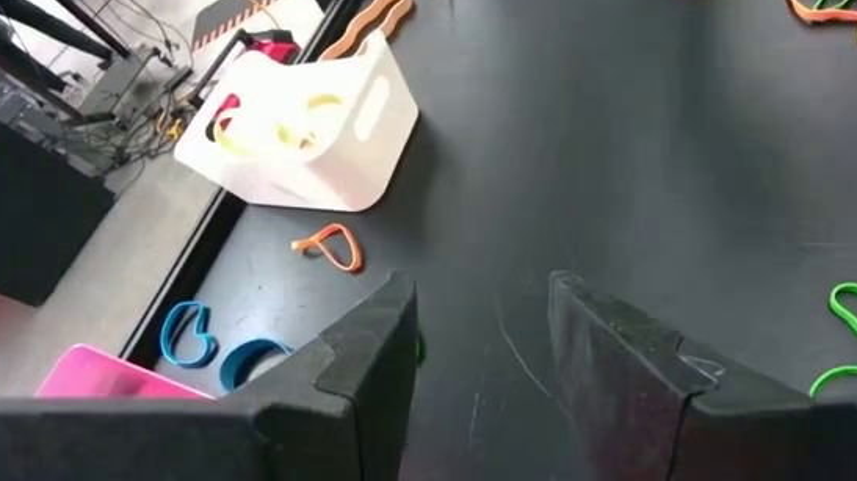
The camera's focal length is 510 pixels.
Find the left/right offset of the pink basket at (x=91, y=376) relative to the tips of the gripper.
Left 27.9 centimeters.

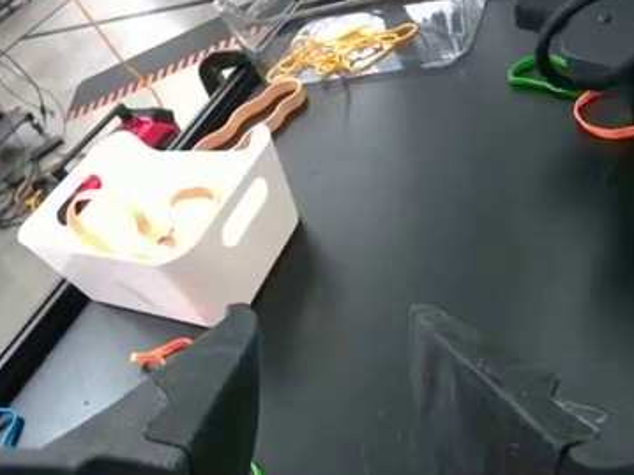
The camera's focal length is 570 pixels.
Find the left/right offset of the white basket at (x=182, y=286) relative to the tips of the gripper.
Left 7.7 centimeters.

